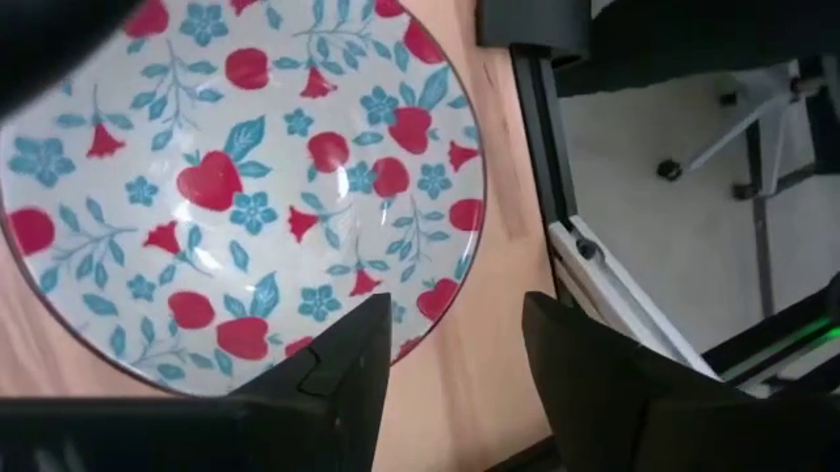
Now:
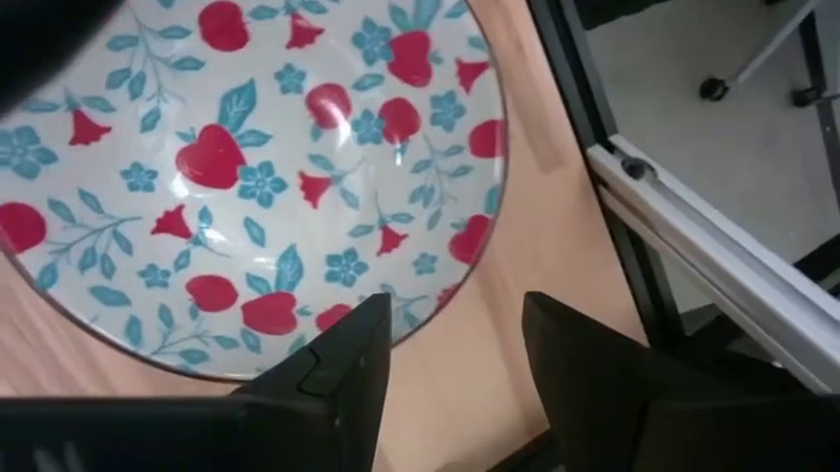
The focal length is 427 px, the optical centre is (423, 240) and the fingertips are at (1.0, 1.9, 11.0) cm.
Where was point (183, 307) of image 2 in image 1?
[163, 321]
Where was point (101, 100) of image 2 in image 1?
[123, 118]
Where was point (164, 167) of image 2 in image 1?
[165, 184]
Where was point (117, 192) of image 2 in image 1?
[119, 203]
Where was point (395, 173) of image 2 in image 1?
[378, 223]
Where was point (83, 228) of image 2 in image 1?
[85, 237]
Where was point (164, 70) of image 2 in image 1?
[185, 97]
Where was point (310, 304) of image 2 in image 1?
[281, 333]
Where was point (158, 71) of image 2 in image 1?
[179, 98]
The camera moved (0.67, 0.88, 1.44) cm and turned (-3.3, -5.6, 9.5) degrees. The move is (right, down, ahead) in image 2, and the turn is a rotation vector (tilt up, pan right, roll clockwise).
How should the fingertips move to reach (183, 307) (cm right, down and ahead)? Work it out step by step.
Match in image 1: (163, 321)
Lens distortion: small
Corrected for the turn = (163, 321) rotated by (3.3, 5.6, -9.5) degrees = (233, 328)
Shift in x = 233 − 183 = 50 px
Pixels from centre = 233 − 423 = -190 px
Depth = (focal length × move right − pixels from centre × move ahead) / shift = (427 × 0.67 − (-190) × 1.44) / 50 = (286.09 − (-273.6)) / 50 = 559.69 / 50 = 11.2 cm
Right of the camera = (x − centre x) × depth / focal length = (183 − 423) × 11.2 / 427 = -6.3 cm
Down from the camera = (y − centre y) × depth / focal length = (307 − 240) × 11.2 / 427 = 1.8 cm
From the fingertips = (right, down, depth) − fingertips = (-6.3, 1.8, 11.2) − (1.0, 1.9, 11.0) = (-7.3, -0.1, 0.2) cm
Is that point where the fingertips would close? no
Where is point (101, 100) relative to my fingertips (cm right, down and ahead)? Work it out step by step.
Match in image 1: (123, 118)
Lens distortion: small
Corrected for the turn = (123, 118) rotated by (3.3, 5.6, -9.5) degrees = (161, 145)
Shift in x = 161 − 101 = 60 px
Pixels from centre = 161 − 423 = -262 px
Depth = (focal length × move right − pixels from centre × move ahead) / shift = (427 × 0.67 − (-262) × 1.44) / 60 = (286.09 − (-377.28)) / 60 = 663.37 / 60 = 11.1 cm
Right of the camera = (x − centre x) × depth / focal length = (101 − 423) × 11.1 / 427 = -8.4 cm
Down from the camera = (y − centre y) × depth / focal length = (100 − 240) × 11.1 / 427 = -3.6 cm
From the fingertips = (right, down, depth) − fingertips = (-8.4, -3.6, 11.1) − (1.0, 1.9, 11.0) = (-9.4, -5.5, 0.1) cm
Is that point where the fingertips would close? no
